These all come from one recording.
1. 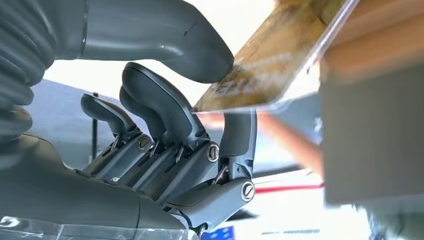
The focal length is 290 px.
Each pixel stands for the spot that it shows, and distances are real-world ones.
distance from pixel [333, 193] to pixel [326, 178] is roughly 1.8cm
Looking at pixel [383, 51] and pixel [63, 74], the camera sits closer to pixel [383, 51].
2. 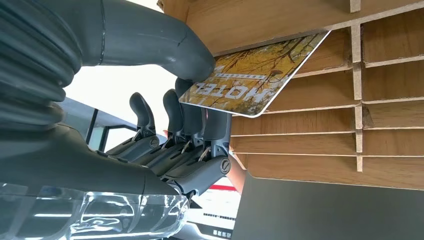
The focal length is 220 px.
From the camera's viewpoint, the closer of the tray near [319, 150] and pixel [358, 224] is the tray near [319, 150].
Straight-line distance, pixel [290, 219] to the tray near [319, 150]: 12.6cm.
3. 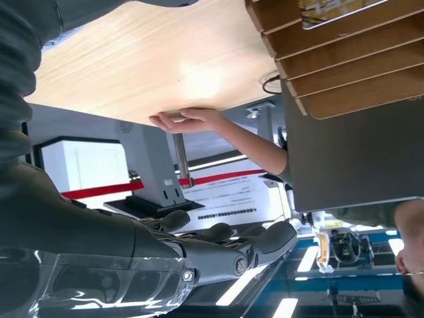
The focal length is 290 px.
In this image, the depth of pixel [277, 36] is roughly 20.5cm.
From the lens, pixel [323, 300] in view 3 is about 326.6cm away.
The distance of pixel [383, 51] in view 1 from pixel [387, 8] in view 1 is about 3.0cm.
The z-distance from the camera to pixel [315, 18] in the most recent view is 13.8cm.
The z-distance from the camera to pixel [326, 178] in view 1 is 26.6cm.
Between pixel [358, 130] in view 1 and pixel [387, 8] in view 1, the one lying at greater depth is pixel [358, 130] in view 1.
